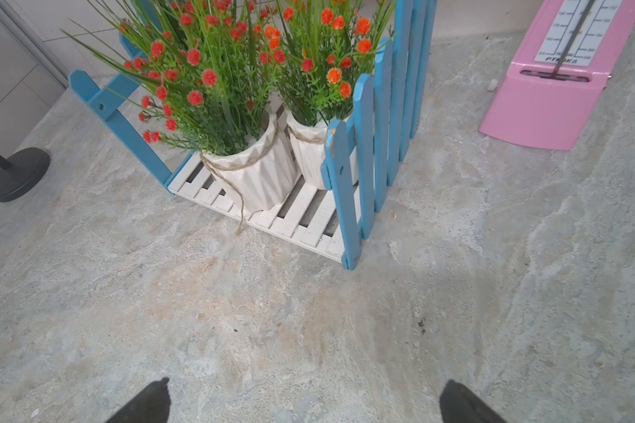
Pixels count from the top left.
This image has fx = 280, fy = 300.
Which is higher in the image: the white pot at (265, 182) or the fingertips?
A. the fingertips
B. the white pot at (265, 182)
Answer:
B.
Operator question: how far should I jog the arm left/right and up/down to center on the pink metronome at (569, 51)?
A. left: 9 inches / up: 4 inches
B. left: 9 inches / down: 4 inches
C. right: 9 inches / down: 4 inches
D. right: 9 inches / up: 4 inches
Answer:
D.
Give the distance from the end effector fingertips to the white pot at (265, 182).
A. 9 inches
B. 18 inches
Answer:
A.
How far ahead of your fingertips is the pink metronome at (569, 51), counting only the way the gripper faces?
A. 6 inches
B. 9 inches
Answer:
B.
